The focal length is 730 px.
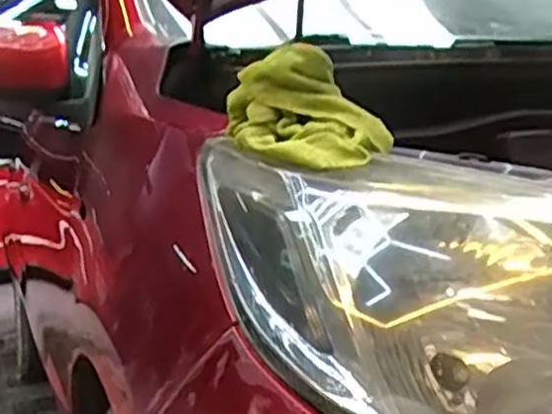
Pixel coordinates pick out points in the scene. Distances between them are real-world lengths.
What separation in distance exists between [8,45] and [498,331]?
125.4cm

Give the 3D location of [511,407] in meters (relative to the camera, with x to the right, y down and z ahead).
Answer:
(0.182, 0.155, 0.567)

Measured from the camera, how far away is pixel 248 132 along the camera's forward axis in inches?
21.25

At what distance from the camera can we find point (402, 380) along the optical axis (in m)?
0.543

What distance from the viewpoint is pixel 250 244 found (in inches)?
20.63

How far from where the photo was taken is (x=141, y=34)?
3.825 ft

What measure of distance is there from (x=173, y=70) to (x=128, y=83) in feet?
0.829

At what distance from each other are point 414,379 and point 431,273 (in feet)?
0.273

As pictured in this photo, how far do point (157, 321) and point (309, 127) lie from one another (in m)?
1.006

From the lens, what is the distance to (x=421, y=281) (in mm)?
577

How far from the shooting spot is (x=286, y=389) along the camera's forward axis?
0.453m

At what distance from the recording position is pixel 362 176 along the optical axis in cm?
49.9

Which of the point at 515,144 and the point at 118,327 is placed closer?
the point at 515,144

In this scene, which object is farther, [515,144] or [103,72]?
[103,72]

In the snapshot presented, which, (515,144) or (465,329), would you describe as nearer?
(465,329)

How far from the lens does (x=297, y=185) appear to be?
49.8 centimetres

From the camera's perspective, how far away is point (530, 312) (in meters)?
0.582

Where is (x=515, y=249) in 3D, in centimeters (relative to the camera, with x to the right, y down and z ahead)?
(18.8, 3.3, 57.5)

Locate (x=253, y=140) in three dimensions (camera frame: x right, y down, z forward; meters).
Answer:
(-0.016, -0.048, 0.531)

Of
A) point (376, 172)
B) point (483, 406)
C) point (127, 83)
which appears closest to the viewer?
point (376, 172)

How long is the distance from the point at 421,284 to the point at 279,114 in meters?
0.174

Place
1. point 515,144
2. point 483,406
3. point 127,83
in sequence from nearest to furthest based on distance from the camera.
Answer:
point 483,406
point 515,144
point 127,83

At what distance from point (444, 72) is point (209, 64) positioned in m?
0.321
